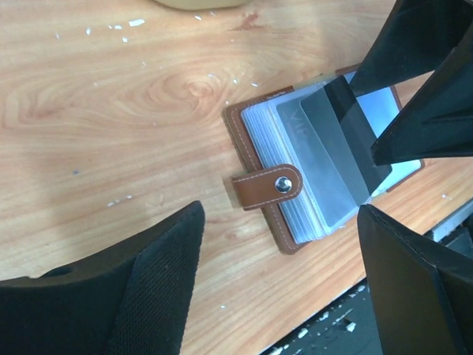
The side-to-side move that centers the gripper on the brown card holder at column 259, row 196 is 1.4 centimetres left.
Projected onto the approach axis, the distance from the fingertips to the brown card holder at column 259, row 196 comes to 3.6 centimetres.
